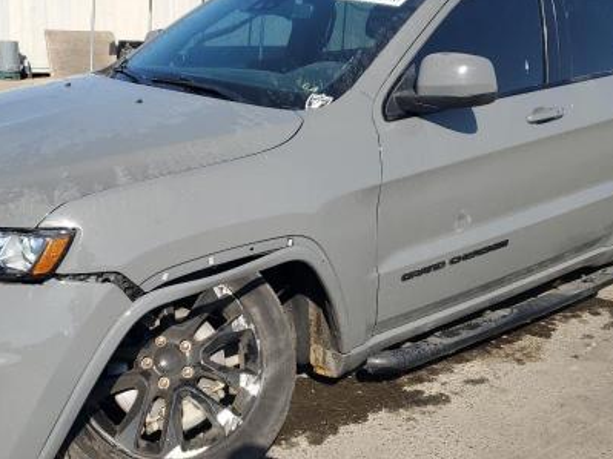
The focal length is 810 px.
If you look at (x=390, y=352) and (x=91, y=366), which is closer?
(x=91, y=366)

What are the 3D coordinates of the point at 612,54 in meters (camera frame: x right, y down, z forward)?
(1.57, -0.90, 4.25)

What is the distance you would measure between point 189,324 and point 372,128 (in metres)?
1.00

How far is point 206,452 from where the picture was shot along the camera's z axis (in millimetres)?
2815

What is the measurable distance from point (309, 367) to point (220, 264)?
100 cm

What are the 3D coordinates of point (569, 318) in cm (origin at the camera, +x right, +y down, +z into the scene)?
(152, 52, 480)

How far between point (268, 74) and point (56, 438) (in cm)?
167

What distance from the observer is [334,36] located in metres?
3.41

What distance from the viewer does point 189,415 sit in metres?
2.93

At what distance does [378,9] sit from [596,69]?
1.37 metres

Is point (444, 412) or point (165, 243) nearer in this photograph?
point (165, 243)

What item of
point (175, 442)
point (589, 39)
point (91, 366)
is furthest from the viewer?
point (589, 39)

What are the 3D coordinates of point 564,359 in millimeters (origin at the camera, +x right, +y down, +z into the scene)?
(1305, 661, 4202)

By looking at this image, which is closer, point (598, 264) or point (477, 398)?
point (477, 398)

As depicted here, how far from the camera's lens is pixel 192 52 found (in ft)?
12.4

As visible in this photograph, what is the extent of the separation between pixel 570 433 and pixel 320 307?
122cm

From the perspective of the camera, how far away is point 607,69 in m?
4.19

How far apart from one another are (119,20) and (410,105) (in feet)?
72.5

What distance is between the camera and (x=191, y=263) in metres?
2.50

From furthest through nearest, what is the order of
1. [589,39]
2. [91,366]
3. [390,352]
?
[589,39]
[390,352]
[91,366]

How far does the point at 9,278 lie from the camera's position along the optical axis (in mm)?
2262

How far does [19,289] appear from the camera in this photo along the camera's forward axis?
7.41ft

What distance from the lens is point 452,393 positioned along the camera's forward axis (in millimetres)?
3756
